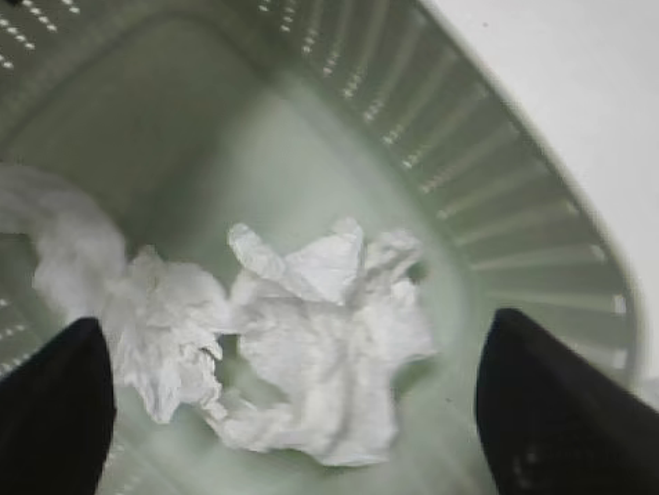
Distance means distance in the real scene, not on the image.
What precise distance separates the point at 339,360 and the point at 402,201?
0.226ft

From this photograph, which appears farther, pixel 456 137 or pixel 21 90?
pixel 21 90

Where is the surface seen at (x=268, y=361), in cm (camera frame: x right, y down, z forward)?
(-2.3, 4.4, 26.0)

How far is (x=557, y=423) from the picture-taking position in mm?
92

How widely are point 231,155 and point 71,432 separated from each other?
0.660 ft

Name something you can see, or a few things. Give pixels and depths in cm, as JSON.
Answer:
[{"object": "basket", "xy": [509, 213], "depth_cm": 25.6}]

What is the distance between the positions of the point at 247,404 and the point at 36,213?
0.12 m

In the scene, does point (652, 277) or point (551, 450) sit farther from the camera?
point (652, 277)

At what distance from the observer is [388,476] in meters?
0.25

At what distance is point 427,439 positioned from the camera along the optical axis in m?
0.25

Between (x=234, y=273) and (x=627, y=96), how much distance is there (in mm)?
171

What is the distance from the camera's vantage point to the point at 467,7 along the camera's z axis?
0.951ft

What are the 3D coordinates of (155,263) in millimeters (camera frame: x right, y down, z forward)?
(-72, 7, 279)

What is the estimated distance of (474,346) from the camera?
0.26m

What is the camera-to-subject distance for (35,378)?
0.09 m

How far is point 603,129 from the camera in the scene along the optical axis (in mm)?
269

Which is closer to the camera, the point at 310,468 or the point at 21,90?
the point at 310,468

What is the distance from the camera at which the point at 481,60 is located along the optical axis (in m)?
0.28
